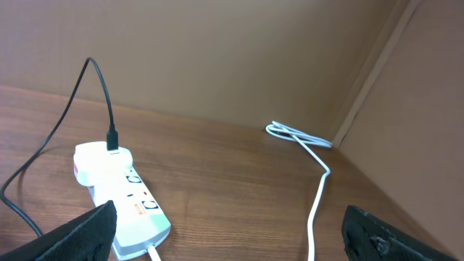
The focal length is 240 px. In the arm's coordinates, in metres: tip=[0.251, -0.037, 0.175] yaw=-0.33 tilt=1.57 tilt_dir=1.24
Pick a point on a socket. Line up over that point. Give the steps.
Socket: pixel (119, 199)
Spot straight below the gripper: below the picture
Error right in the picture ~ -0.097 m
Error up in the picture ~ 0.158 m
Picture right, in the arm's axes = (cos(yaw), sin(yaw)) = (cos(-0.33), sin(-0.33)) = (0.946, -0.324)
Picture up, in the arm's axes = (-sin(yaw), cos(yaw)) = (0.324, 0.946)
Move = error right * picture right + error up * picture up = -0.097 * (0.946, -0.324) + 0.158 * (0.324, 0.946) = (-0.041, 0.181) m
Target = tip + move = (0.251, -0.037) + (-0.041, 0.181) = (0.210, 0.144) m
Length of the move = sqrt((-0.041)**2 + 0.181**2) = 0.186 m
Lined up before moving (within 0.02 m)? 0.186 >= 0.02, so no
